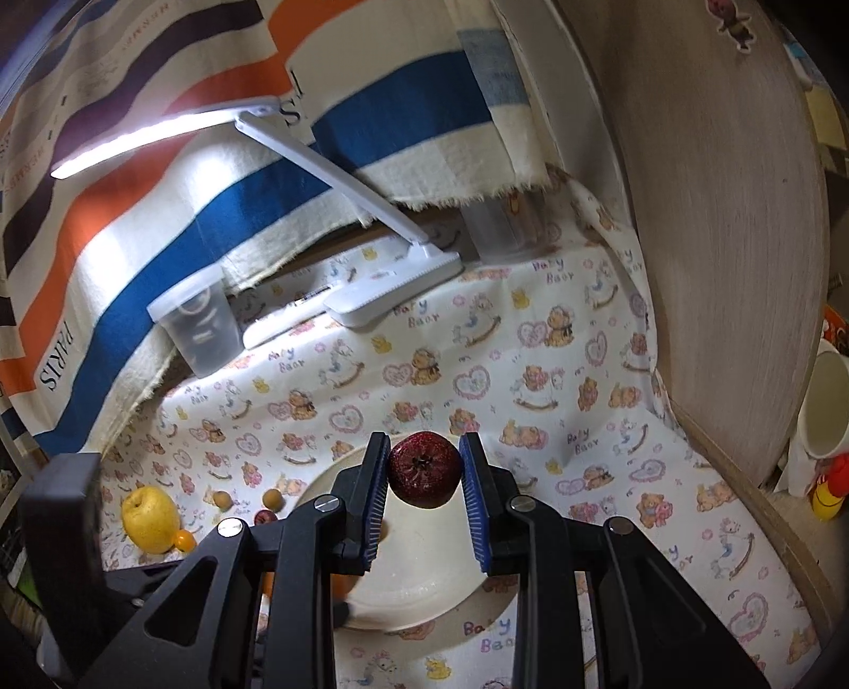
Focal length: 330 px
Before I do anything, I need to know how wide the dark red fruit @ 425,467 is.
Answer: ~2.7cm.
In this image, which is closer: the white desk lamp @ 364,300 or the cream-coloured plate @ 425,568?
Answer: The cream-coloured plate.
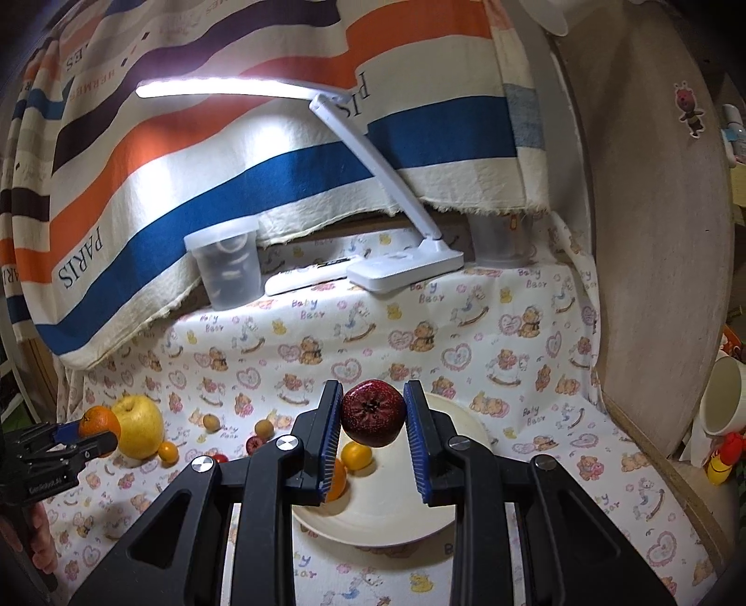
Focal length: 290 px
In this image, which is closer: the yellow fruit @ 355,455 or the white lamp @ 397,270?
Answer: The yellow fruit.
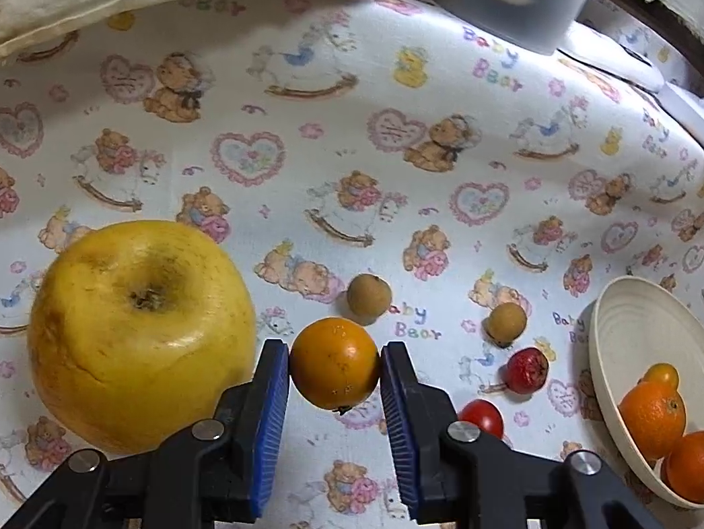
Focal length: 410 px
In this image, which is closer: the large yellow fruit @ 143,326 or the red cherry tomato @ 479,412?
Answer: The large yellow fruit.
